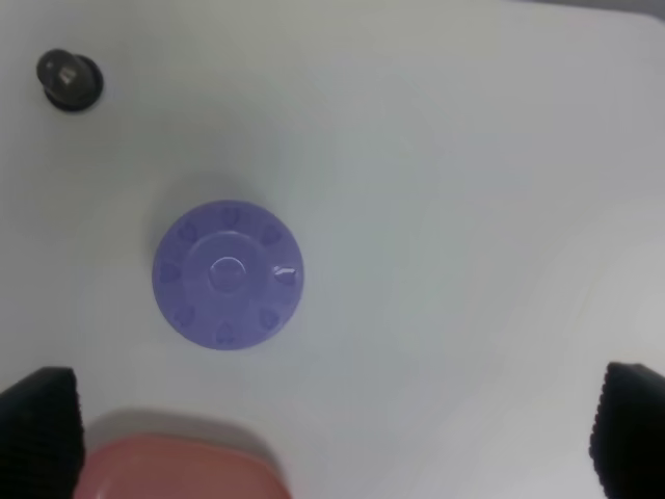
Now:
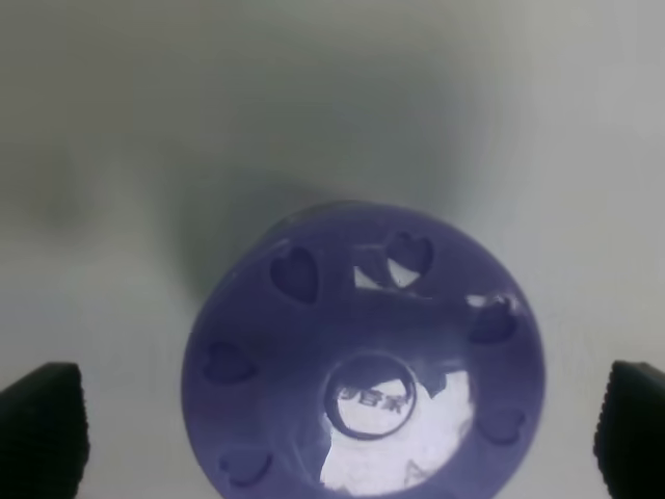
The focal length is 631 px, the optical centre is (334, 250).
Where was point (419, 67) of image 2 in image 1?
[239, 158]
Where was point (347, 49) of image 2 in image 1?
[205, 159]
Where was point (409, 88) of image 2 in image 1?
[237, 168]
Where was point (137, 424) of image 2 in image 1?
[140, 354]
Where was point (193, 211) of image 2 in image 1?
[149, 245]
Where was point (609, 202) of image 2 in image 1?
[345, 196]
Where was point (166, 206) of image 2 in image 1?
[136, 246]
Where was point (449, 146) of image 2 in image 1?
[262, 189]
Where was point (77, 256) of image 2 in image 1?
[99, 278]
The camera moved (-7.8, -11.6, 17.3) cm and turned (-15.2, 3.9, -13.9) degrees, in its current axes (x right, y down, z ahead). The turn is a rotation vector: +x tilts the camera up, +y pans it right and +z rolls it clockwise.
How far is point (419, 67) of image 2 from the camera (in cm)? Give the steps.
Match in image 1: (239, 158)
Lens distortion: small
Corrected for the turn = (239, 158) rotated by (15.2, -3.9, 13.9) degrees = (234, -54)
Parallax in x = 234 - 419 = -185 px
Pixels from centre = 234 - 334 = -100 px
Depth = (focal length * move right - pixels from centre * move ahead) / parallax = (631 * (-7.8) - (-100) * 17.3) / (-185) = (-4921.8 - (-1730)) / (-185) = -3191.8 / (-185) = 17.3 cm
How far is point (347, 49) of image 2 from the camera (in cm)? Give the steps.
Match in image 1: (205, 159)
Lens distortion: small
Corrected for the turn = (205, 159) rotated by (15.2, -3.9, 13.9) degrees = (197, -63)
Parallax in x = 197 - 347 = -150 px
Pixels from centre = 197 - 334 = -137 px
Depth = (focal length * move right - pixels from centre * move ahead) / parallax = (631 * (-7.8) - (-137) * 17.3) / (-150) = (-4921.8 - (-2370.1)) / (-150) = -2551.7 / (-150) = 17.0 cm
